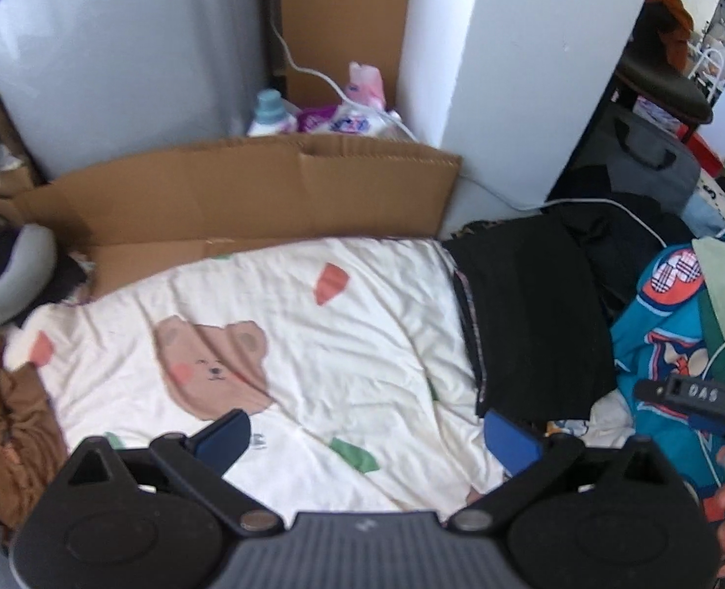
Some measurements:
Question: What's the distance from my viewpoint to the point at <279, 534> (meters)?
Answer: Its depth is about 0.053 meters.

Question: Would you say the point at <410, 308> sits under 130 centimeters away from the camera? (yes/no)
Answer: yes

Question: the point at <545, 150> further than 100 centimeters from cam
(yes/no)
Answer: no

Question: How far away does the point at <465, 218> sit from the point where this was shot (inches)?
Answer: Maybe 25.1 inches.

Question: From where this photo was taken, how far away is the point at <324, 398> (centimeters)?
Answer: It's about 50.6 centimeters away.

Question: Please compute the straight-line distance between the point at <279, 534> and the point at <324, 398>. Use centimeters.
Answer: Somewhere around 46.7 centimeters.

